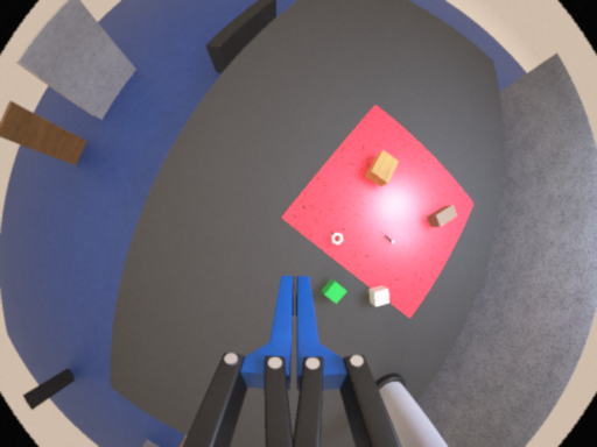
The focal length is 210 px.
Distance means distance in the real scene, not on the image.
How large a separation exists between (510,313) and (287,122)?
2.645 ft

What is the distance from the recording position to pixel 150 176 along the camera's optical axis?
1.09 m

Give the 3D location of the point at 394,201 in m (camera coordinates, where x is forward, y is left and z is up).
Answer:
(0.401, -0.195, 0.044)

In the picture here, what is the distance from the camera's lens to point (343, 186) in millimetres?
396

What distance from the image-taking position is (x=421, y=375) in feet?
1.27

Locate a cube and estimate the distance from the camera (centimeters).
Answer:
[334,291], 35.6 centimeters

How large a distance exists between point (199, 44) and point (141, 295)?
185.2 centimetres

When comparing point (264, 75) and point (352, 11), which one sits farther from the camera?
point (352, 11)

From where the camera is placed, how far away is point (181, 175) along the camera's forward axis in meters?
0.38

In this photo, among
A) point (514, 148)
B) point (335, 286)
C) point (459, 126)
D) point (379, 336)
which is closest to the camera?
point (335, 286)

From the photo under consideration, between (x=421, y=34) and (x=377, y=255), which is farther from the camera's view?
(x=421, y=34)

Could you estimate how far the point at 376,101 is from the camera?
1.354ft

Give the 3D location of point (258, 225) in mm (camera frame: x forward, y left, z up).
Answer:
(384, 73, -3)

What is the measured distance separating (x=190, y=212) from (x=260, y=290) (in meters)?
0.20

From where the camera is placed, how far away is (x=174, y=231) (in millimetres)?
373

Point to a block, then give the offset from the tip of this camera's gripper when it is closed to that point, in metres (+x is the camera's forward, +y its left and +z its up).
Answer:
(379, 296), offset (0.249, -0.152, -0.101)

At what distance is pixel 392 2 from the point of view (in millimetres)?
454

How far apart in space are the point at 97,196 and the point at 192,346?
4.935 ft

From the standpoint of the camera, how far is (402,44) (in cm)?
43.5
